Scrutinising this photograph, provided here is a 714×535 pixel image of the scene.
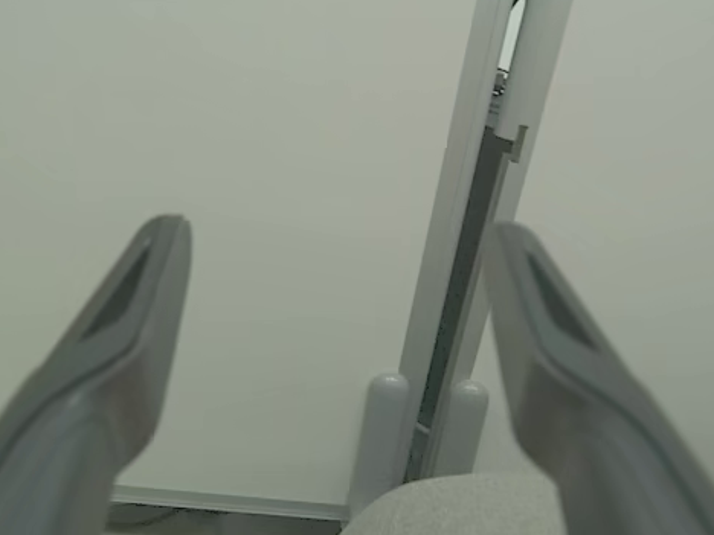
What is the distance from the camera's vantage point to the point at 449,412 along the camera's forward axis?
75.7cm

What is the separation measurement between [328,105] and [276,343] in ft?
0.768

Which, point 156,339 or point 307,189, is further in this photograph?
point 307,189

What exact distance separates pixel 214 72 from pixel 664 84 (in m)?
0.385

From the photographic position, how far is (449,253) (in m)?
0.695

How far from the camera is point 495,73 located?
0.630 meters

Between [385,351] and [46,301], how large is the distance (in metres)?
0.318

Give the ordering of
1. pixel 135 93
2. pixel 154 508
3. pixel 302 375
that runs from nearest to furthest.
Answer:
1. pixel 135 93
2. pixel 302 375
3. pixel 154 508

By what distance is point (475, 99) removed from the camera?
2.087ft

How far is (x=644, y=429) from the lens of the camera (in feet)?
0.237

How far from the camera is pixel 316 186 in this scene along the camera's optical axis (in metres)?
0.655

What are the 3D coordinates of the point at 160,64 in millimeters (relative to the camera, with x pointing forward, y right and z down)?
(601, -162, -167)

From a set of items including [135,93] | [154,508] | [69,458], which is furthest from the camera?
[154,508]

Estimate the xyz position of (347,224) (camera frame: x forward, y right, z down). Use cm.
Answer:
(67.2, -1.0, -3.9)

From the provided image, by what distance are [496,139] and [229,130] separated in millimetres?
234

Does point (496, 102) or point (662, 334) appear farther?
point (662, 334)

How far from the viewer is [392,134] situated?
0.641m

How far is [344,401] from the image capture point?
2.459 feet

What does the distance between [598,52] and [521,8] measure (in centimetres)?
7.6

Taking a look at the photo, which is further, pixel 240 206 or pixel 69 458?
pixel 240 206

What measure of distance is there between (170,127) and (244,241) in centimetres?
12.1

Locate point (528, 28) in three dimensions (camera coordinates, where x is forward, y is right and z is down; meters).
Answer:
(0.614, 0.144, -0.202)

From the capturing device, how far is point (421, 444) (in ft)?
2.592
